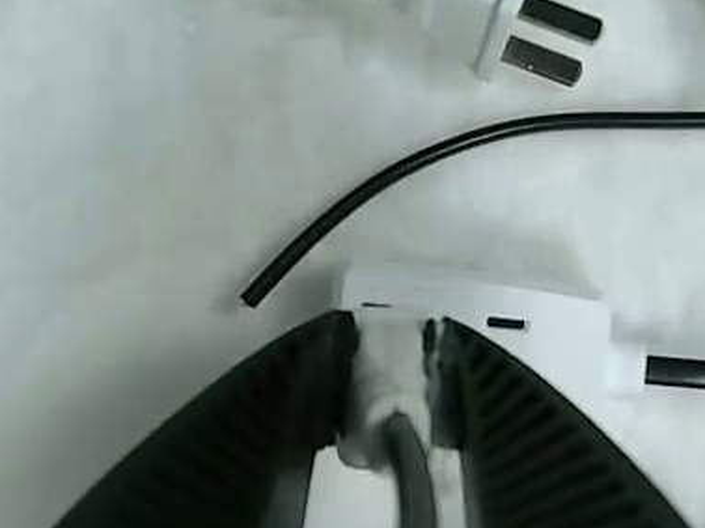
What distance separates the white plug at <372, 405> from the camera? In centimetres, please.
Looks like 12 cm.
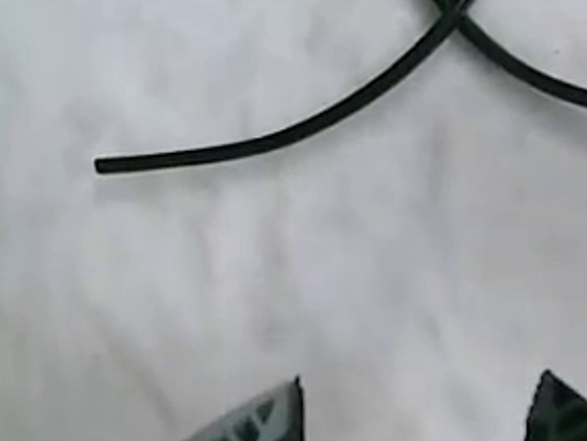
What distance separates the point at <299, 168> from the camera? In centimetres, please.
Looks like 17 cm.
